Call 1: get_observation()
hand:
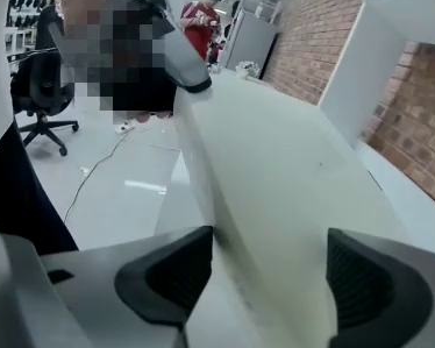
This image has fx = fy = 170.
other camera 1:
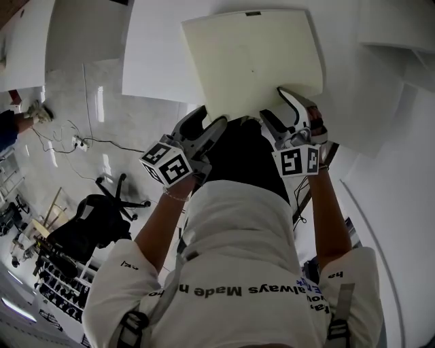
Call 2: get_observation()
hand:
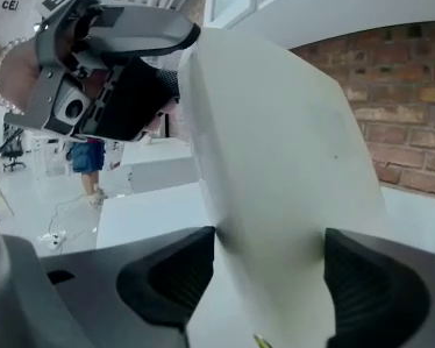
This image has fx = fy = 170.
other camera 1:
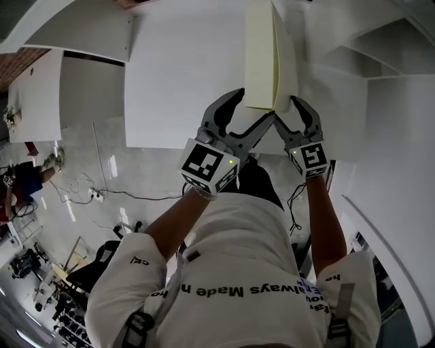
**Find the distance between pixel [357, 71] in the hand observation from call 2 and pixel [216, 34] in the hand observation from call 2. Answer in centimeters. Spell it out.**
Fifty-two centimetres.

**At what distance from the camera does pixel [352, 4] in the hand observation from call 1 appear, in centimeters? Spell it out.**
Fifty-five centimetres.

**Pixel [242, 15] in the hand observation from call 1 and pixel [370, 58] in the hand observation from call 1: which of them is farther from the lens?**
Pixel [242, 15] in the hand observation from call 1.

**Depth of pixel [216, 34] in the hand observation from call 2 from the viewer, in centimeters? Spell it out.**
Nine centimetres.

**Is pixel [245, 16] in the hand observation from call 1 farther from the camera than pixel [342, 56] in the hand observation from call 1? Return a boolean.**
True

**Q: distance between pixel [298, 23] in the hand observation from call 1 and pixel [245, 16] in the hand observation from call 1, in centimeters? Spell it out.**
Seventy-nine centimetres.

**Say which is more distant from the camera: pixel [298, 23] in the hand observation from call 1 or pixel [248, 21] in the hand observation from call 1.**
Pixel [248, 21] in the hand observation from call 1.

